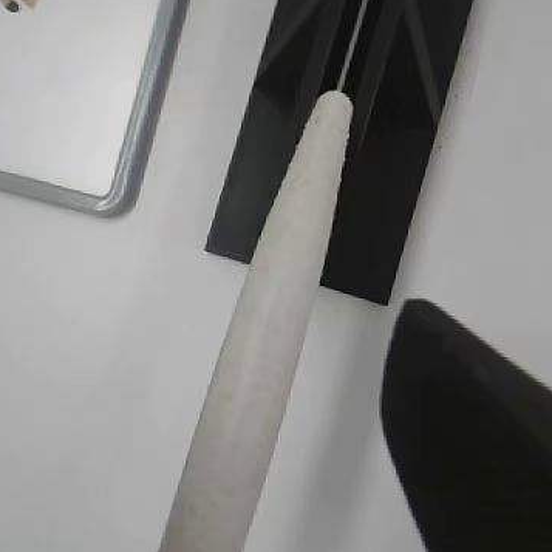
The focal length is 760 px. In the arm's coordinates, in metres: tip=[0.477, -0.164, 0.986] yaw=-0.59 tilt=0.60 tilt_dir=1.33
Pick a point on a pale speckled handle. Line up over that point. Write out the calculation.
Pale speckled handle: at (235, 438)
Spot straight below the gripper: (228, 349)
Offset right in the picture ~ 0.002 m
Offset up in the picture ~ -0.019 m
Picture right, in the arm's axes = (cos(yaw), sin(yaw)) = (cos(-0.59), sin(-0.59)) = (0.831, -0.556)
Picture up, in the arm's axes = (-sin(yaw), cos(yaw)) = (0.556, 0.831)
Move = offset right * picture right + offset up * picture up = 0.002 * (0.831, -0.556) + (-0.019) * (0.556, 0.831) = (-0.009, -0.017) m
New position = tip + move = (0.477, -0.164) + (-0.009, -0.017) = (0.468, -0.181) m
Distance to move = sqrt((-0.009)**2 + (-0.017)**2) = 0.019 m
Lined up before the move (within 0.02 m)? 0.019 < 0.02, so yes
